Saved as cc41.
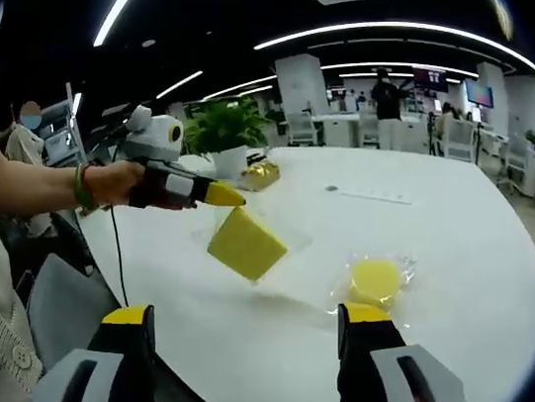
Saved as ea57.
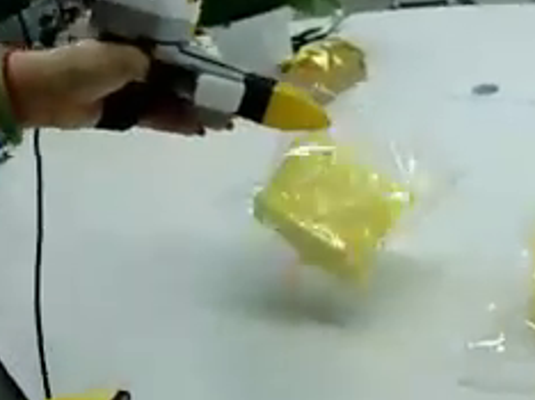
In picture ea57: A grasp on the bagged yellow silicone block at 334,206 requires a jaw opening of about 9.6 cm.
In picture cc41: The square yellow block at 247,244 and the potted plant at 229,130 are 63.9 cm apart.
